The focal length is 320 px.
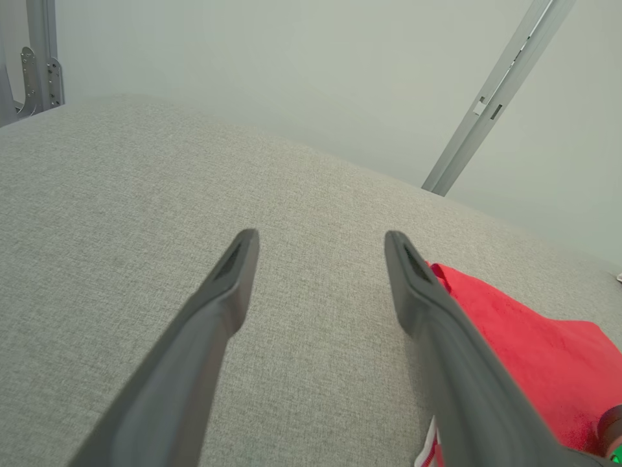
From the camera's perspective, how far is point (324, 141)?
78.4cm

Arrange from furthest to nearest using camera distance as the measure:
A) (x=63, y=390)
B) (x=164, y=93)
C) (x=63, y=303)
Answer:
(x=164, y=93)
(x=63, y=303)
(x=63, y=390)

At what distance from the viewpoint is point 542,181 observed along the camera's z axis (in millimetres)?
786

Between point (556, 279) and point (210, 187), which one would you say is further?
point (556, 279)

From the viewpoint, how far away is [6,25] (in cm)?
63.0

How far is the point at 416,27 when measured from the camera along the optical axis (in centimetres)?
62.4

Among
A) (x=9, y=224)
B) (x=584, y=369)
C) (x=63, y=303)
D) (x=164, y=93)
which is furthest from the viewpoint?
(x=164, y=93)

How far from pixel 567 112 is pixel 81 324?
934 millimetres

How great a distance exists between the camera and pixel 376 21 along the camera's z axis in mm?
625

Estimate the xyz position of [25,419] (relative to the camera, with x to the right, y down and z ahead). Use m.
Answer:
(-0.138, 0.090, 0.146)

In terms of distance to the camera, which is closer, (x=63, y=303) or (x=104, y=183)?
(x=63, y=303)

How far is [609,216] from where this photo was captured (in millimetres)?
816

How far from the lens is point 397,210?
398 millimetres

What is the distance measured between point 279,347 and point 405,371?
3.66 inches

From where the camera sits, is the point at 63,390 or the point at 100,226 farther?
the point at 100,226

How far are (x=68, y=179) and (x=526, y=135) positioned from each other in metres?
0.873

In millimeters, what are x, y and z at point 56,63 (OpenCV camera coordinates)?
(-624, -418, 731)

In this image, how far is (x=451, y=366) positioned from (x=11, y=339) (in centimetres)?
21.8

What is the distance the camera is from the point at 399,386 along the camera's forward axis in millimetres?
219

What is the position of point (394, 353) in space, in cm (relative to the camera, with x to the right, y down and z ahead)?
(6.2, 8.8, 23.5)

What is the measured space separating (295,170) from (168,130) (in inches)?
6.42

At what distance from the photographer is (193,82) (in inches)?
28.82

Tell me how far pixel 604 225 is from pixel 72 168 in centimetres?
114.7
